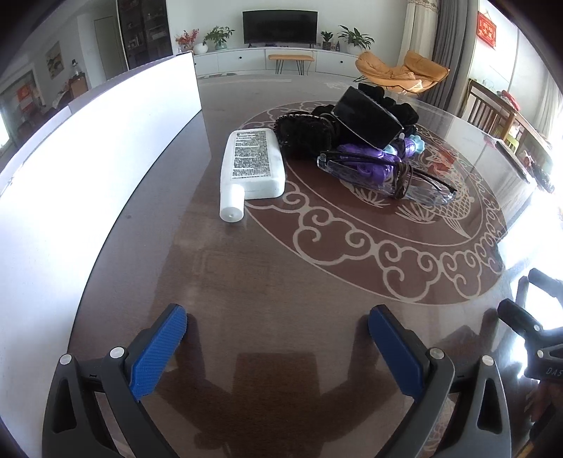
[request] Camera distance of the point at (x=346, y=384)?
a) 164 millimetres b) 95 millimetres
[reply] b)
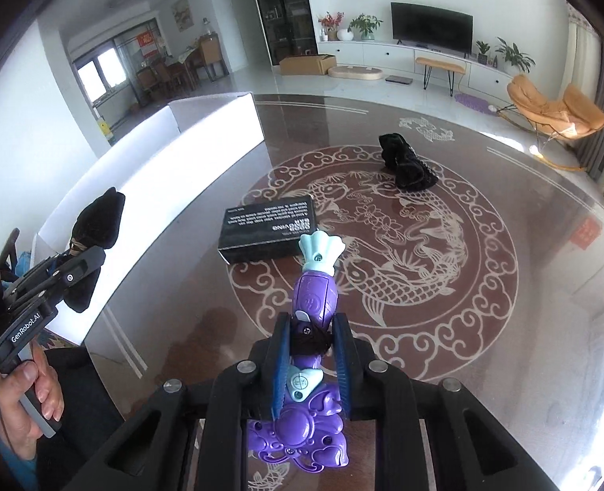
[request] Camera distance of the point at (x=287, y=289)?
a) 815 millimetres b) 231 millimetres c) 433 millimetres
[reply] b)
